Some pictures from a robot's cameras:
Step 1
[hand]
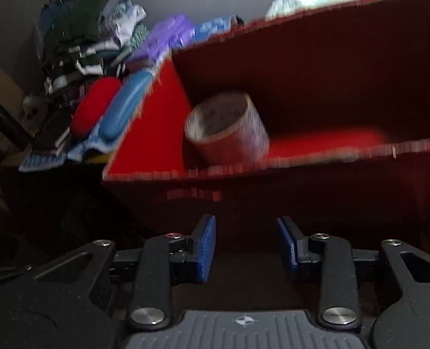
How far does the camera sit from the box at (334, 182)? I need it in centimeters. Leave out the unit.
18

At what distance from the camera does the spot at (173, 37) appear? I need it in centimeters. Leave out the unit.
66

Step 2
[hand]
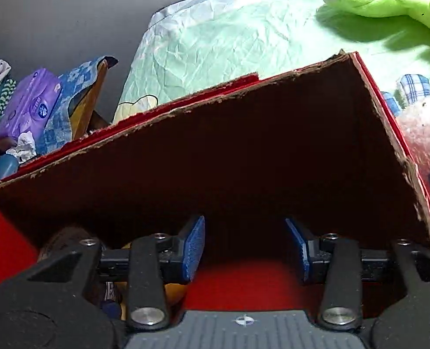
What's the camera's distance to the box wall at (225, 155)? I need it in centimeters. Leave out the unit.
20

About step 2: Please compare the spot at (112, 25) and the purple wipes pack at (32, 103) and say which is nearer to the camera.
purple wipes pack at (32, 103)

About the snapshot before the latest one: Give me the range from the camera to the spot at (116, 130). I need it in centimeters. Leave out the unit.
58

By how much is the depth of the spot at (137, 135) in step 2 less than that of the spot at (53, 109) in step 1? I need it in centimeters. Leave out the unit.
68

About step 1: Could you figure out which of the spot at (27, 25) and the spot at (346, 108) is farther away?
spot at (27, 25)

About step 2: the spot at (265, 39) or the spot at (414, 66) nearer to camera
spot at (414, 66)

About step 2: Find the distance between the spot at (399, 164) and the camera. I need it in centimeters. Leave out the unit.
11

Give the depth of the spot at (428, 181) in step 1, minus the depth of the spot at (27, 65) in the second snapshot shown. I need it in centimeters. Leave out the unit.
-51

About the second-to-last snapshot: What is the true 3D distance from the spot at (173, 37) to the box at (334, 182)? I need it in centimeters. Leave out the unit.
59

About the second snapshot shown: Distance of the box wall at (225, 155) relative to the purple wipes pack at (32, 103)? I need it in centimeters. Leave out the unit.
46

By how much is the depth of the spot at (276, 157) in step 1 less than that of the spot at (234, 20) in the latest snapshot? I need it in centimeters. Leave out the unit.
6

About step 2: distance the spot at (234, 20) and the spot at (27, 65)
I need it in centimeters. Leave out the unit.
56

